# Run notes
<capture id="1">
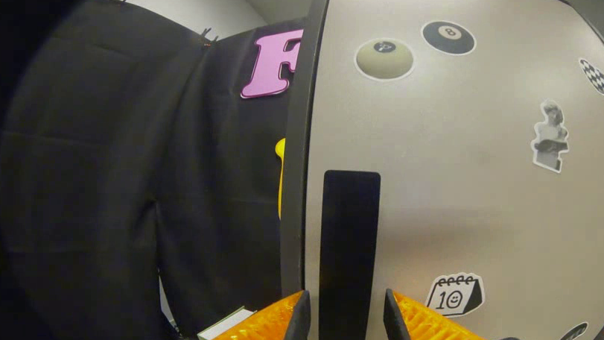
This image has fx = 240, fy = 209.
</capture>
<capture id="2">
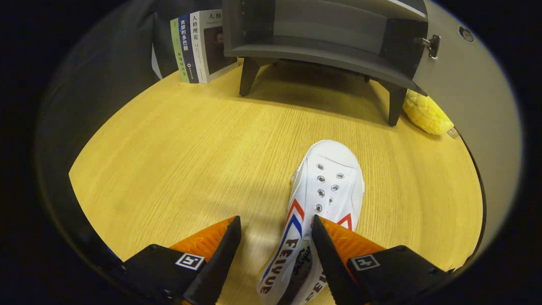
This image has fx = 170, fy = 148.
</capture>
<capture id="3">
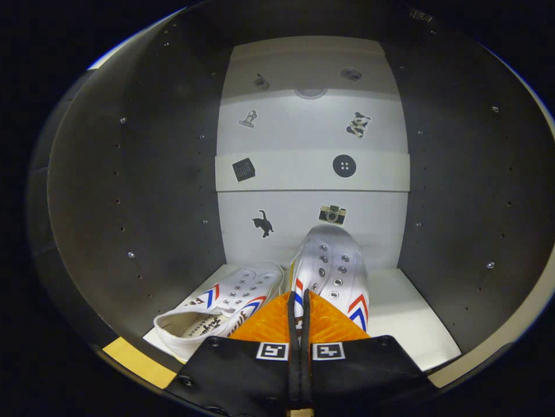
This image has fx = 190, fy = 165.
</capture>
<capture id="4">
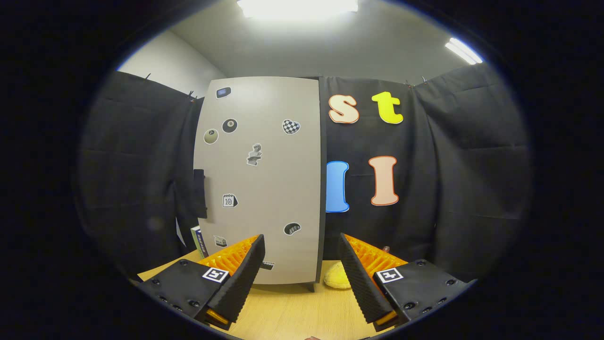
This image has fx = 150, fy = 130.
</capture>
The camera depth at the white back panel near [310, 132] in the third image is 29.2 centimeters.
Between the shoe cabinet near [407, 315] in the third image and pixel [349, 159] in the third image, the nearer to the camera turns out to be the shoe cabinet near [407, 315] in the third image.
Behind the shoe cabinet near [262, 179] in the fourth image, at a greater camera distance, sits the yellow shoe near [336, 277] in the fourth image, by 16.9 centimeters.
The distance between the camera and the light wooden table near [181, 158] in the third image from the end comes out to 23.7 centimeters.
